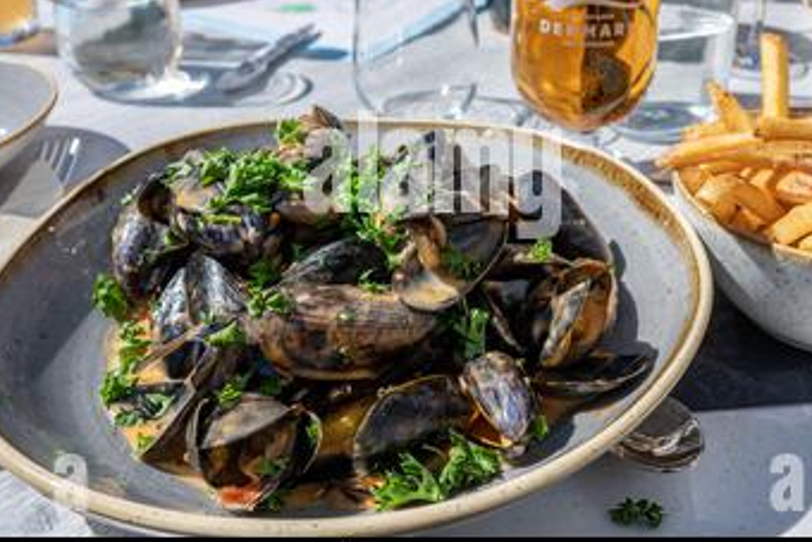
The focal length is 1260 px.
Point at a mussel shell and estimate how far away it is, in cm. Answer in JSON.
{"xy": [342, 333], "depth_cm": 44.7}
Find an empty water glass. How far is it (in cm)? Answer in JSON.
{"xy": [414, 32], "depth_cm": 75.4}
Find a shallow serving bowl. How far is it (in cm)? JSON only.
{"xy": [68, 352], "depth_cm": 49.3}
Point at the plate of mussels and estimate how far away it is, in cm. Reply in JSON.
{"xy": [333, 330], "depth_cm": 44.6}
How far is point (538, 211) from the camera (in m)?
0.506
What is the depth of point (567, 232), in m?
0.507
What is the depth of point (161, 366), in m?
0.462
